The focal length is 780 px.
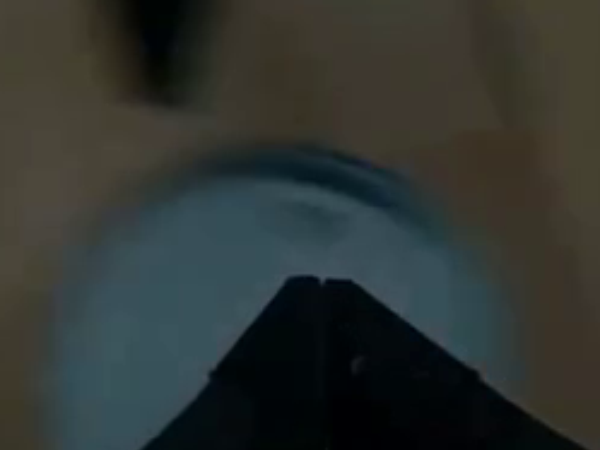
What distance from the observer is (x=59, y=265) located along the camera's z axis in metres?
0.180

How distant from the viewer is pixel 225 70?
0.194 m

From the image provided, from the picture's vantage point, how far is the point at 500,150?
0.593 ft

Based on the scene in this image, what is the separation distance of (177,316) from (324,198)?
0.135 ft

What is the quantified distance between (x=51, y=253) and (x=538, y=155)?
115 millimetres

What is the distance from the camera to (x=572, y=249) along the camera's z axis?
17.1 centimetres

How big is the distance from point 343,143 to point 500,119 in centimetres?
3.7

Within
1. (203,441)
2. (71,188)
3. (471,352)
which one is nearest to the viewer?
(203,441)

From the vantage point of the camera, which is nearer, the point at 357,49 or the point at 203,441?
the point at 203,441

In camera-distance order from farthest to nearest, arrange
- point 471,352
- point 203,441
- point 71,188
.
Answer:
1. point 71,188
2. point 471,352
3. point 203,441

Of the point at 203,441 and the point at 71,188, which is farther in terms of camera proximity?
the point at 71,188

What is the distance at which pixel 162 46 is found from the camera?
0.155 m

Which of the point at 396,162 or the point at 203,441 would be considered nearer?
the point at 203,441

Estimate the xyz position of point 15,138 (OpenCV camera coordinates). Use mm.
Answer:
(-72, -22, 192)

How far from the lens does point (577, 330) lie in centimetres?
16.5

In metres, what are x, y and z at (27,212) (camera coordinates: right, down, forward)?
(-0.066, -0.003, 0.185)

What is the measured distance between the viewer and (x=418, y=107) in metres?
0.187

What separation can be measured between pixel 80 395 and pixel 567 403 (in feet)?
0.324

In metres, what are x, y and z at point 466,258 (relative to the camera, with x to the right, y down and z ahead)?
(0.036, 0.007, 0.172)

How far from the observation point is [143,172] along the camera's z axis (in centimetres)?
18.6

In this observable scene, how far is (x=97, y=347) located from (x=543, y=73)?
120mm

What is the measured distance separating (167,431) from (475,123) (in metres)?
0.136

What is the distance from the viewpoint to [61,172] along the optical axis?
0.188 metres
